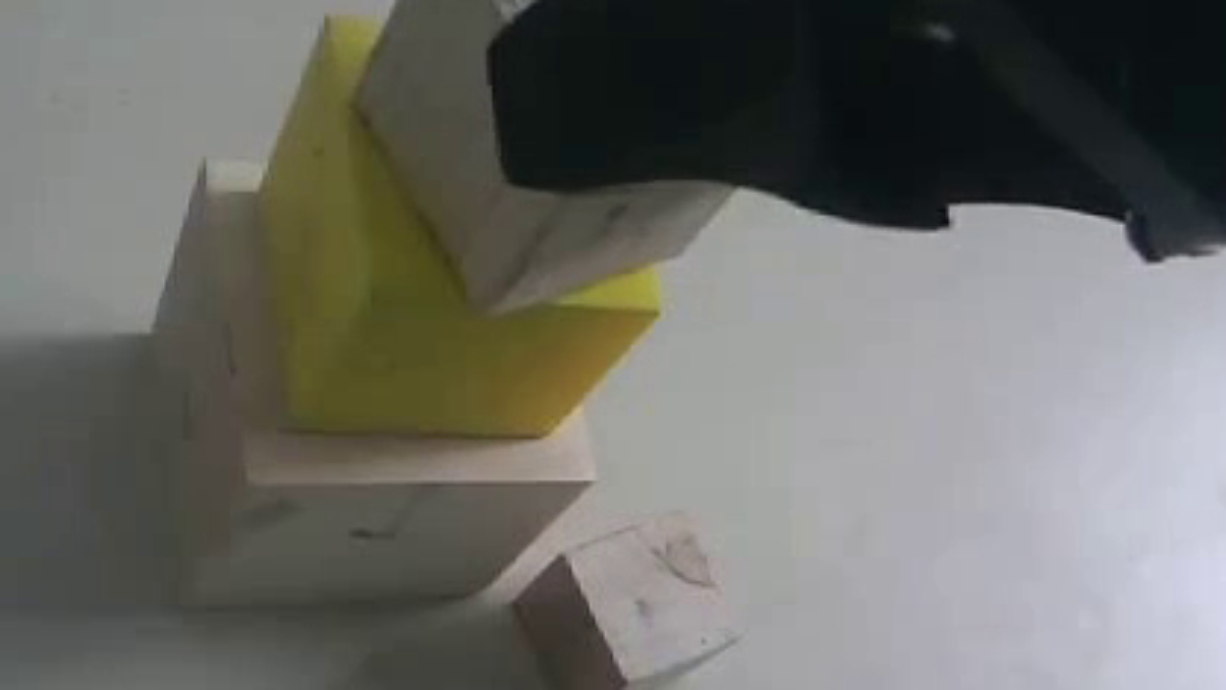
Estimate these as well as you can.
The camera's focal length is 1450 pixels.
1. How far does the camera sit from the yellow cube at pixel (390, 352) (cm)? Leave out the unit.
28.4
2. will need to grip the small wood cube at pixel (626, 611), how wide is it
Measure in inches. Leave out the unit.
2.1
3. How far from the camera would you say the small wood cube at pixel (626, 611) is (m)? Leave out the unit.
0.377
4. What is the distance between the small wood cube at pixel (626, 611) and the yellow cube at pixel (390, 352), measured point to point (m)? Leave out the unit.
0.117
